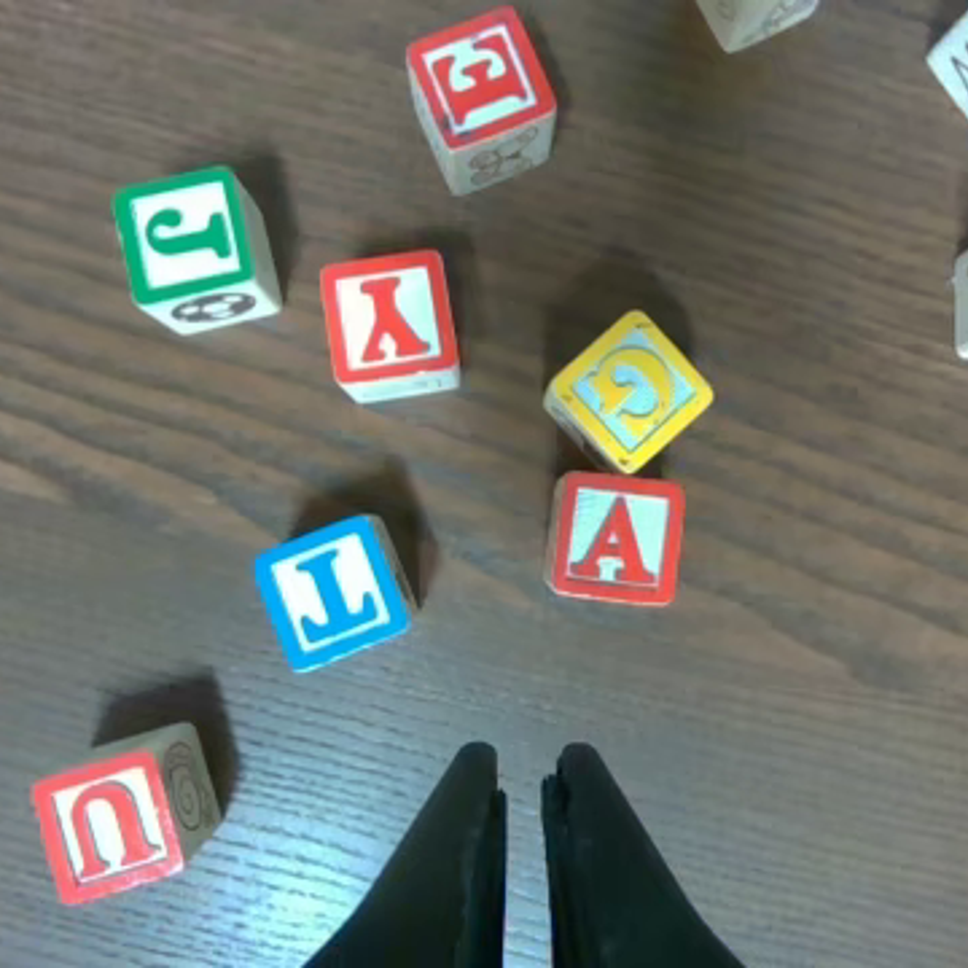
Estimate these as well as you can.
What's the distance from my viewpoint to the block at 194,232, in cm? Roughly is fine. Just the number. 21
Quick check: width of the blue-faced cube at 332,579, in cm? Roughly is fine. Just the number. 3
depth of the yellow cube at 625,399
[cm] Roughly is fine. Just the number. 21
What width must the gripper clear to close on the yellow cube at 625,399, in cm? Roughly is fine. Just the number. 3
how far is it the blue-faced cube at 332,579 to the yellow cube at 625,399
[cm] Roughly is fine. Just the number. 8
